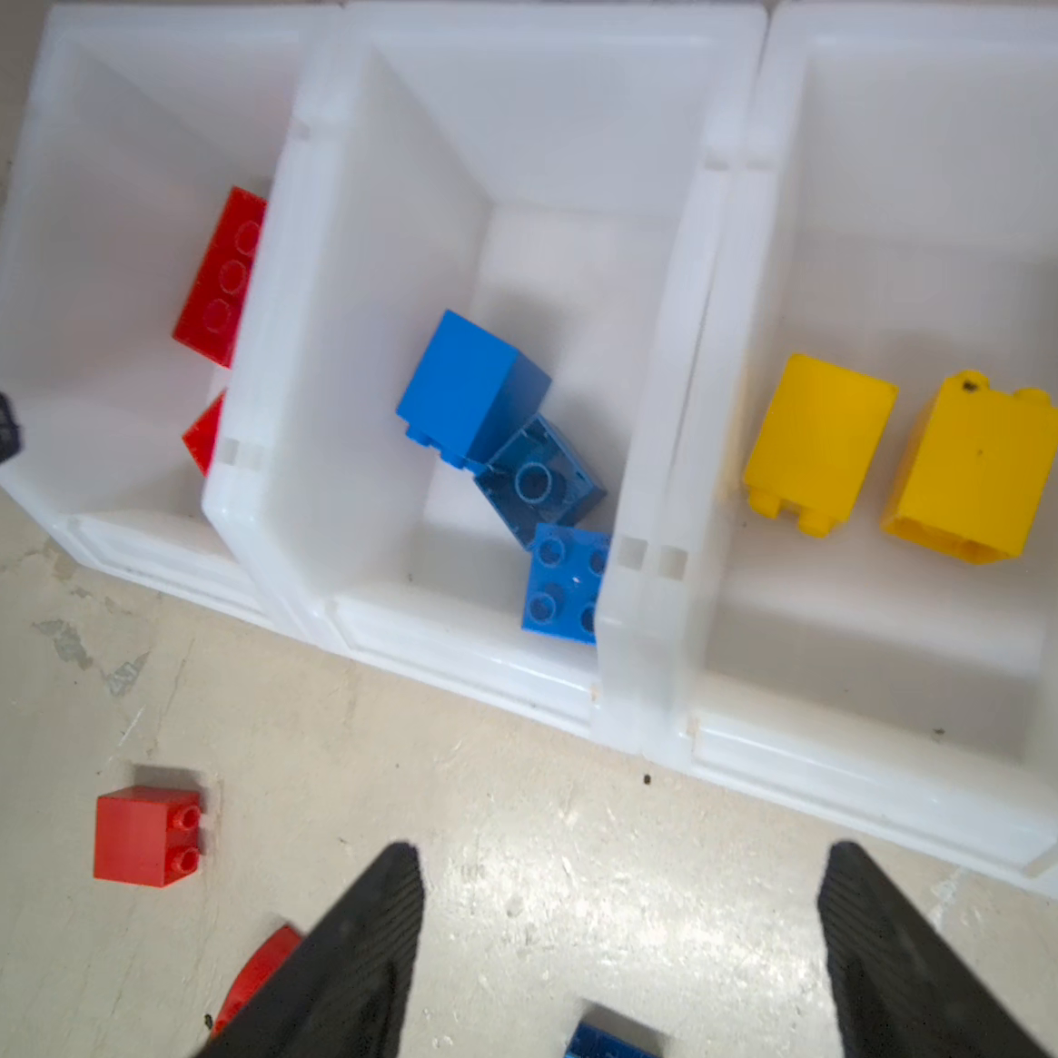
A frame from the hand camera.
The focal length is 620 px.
From the camera, which is not to the right of the other, the yellow lego located at (828, 410) or the blue lego located at (568, 558)?
A) the yellow lego
B) the blue lego
-> B)
Reading the photo right to left like a line of Arabic text, do you come to the yellow lego located at (828, 410) after or before the photo's centre?
A) before
B) after
-> A)
